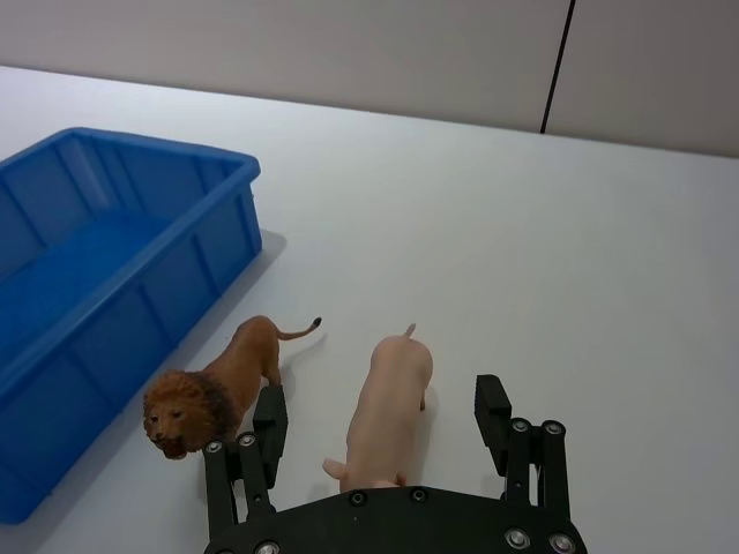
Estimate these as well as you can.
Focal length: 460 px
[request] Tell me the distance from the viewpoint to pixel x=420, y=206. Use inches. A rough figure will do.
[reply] Looks like 15 in.
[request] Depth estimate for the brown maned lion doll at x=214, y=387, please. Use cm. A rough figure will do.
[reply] It's 18 cm away.
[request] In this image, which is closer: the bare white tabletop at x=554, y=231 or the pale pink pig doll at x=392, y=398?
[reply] It's the pale pink pig doll.
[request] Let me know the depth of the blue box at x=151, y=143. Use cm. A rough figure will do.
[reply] The blue box at x=151, y=143 sits about 33 cm away.
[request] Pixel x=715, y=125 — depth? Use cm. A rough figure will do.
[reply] The depth is 41 cm.
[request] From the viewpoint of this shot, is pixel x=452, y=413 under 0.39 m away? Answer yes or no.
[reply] Yes
